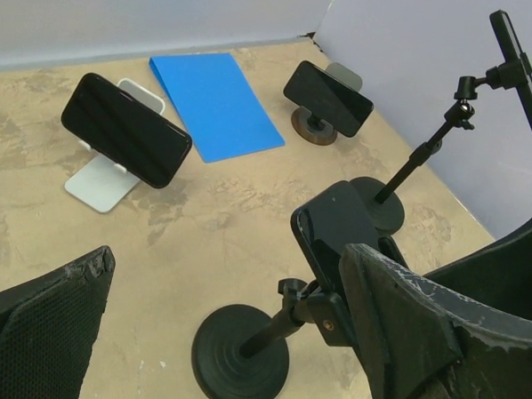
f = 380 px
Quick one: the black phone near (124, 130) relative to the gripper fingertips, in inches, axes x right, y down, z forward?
(-5.6, -3.7, 11.5)
